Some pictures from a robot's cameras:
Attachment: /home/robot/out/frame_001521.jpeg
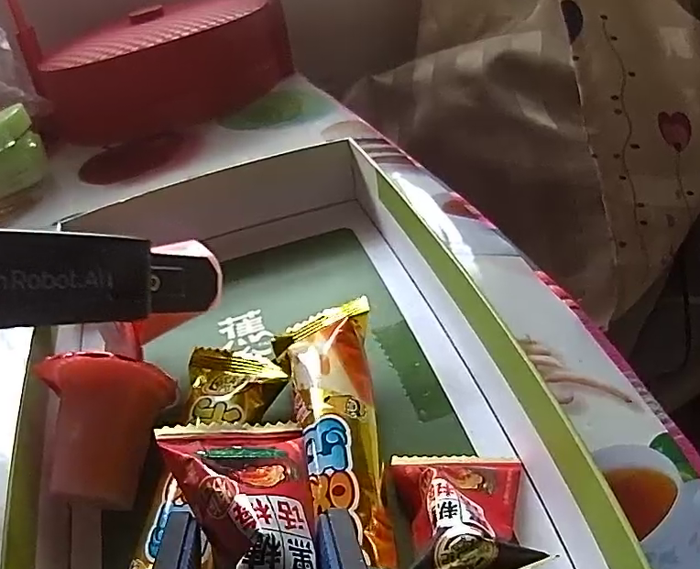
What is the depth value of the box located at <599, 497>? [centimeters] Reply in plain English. Relative to the camera, the box located at <599, 497> sits at a depth of 11.5 cm.
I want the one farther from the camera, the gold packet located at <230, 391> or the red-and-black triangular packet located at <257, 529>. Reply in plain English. Depth comparison of the gold packet located at <230, 391> and the red-and-black triangular packet located at <257, 529>: the farther is the gold packet.
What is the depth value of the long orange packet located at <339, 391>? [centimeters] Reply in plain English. The image puts the long orange packet located at <339, 391> at a depth of 15.6 cm.
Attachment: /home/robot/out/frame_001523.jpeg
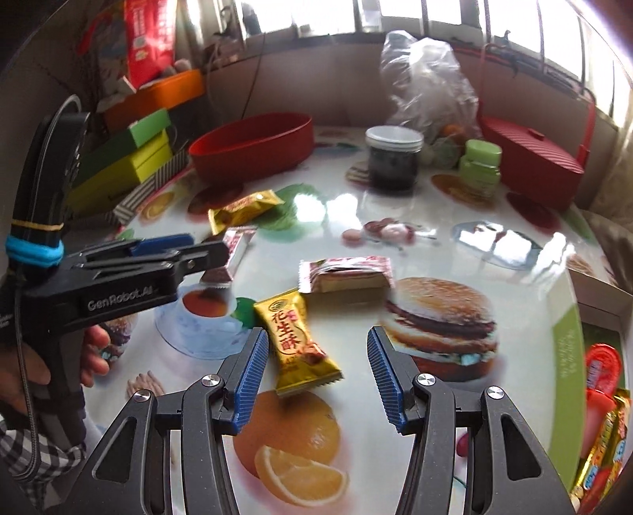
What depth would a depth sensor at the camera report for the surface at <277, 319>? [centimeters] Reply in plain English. Seen from the camera, the surface at <277, 319> lies at a depth of 15.4 cm.
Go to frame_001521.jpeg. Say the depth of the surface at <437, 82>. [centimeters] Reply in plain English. The distance between the lens and the surface at <437, 82> is 59.0 cm.
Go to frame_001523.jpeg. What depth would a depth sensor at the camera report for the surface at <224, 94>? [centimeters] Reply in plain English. Measured from the camera, the surface at <224, 94> is 47.7 cm away.
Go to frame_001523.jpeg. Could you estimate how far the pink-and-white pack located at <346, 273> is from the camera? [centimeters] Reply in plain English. Measured from the camera, the pink-and-white pack located at <346, 273> is 17.3 cm away.
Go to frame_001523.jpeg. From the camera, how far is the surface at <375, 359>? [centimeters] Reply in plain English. The surface at <375, 359> is at a depth of 10.2 cm.
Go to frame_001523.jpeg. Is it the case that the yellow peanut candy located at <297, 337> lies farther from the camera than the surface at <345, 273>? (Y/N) N
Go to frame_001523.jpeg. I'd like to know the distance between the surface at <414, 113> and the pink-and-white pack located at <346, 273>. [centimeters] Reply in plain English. distance from the surface at <414, 113> to the pink-and-white pack located at <346, 273> is roughly 27.7 cm
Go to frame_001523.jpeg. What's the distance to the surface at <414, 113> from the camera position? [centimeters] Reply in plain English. The camera sees the surface at <414, 113> at a depth of 27.7 cm.
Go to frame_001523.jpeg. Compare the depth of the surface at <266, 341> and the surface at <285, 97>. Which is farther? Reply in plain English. Of the two, the surface at <266, 341> and the surface at <285, 97>, the farther is the surface at <285, 97>.
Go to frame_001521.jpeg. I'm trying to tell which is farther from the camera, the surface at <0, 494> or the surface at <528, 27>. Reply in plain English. Of the surface at <0, 494> and the surface at <528, 27>, the one farther from the camera is the surface at <528, 27>.
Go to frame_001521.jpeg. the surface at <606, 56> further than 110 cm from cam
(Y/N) N
